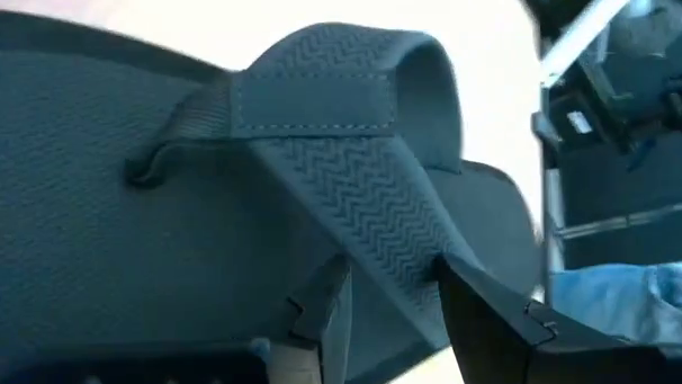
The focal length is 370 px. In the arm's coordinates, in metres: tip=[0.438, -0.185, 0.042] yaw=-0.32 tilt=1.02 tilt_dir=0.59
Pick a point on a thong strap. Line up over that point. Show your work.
Thong strap: at (387, 260)
Spot straight below the gripper: (396, 265)
Gap right in the picture ≈ -0.009 m
Gap up in the picture ≈ -0.001 m
Picture right, in the arm's axes = (cos(yaw), sin(yaw)) = (cos(-0.32), sin(-0.32)) = (0.949, -0.315)
Picture up, in the arm's axes = (-sin(yaw), cos(yaw)) = (0.315, 0.949)
Move = gap right × picture right + gap up × picture up = -0.009 × (0.949, -0.315) + (-0.001) × (0.315, 0.949) = (-0.009, 0.002) m
Target = tip + move = (0.438, -0.185) + (-0.009, 0.002) = (0.429, -0.183) m
Length of the move = √((-0.009)² + 0.002²) = 0.009 m
Lined up to begin with (within 0.02 m)? 0.009 < 0.02, so yes
